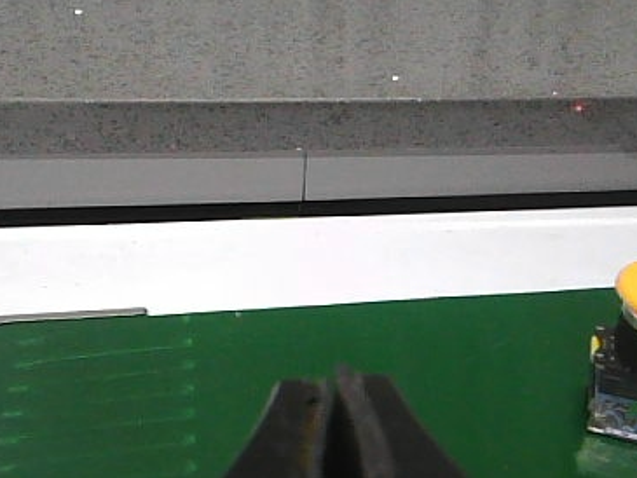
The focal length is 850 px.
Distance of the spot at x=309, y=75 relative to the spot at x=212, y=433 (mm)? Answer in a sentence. The segment joining the spot at x=212, y=433 and the spot at x=309, y=75 has a length of 306 millimetres.
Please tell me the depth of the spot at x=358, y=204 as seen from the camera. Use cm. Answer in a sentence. From the lens, the spot at x=358, y=204 is about 63.1 centimetres away.
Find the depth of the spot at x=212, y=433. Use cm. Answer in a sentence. From the viewpoint of this photo, the spot at x=212, y=433 is 36.3 centimetres away.
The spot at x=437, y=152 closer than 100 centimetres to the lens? yep
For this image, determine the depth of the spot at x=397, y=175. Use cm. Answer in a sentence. The spot at x=397, y=175 lies at roughly 61.8 centimetres from the camera.
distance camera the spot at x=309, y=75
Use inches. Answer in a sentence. The camera sees the spot at x=309, y=75 at a depth of 23.4 inches.
